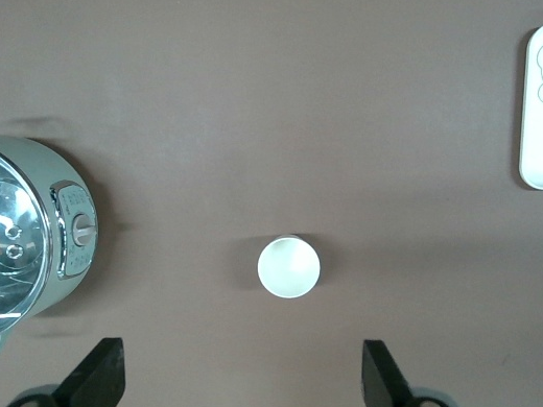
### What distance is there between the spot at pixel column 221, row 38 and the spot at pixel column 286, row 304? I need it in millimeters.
387 mm.

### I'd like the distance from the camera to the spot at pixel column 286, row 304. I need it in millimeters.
593 mm.

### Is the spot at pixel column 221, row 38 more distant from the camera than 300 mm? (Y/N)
Y.

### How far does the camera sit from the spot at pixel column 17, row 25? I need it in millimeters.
560 mm.

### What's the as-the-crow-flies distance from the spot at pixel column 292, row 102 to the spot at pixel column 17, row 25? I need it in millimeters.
399 mm.

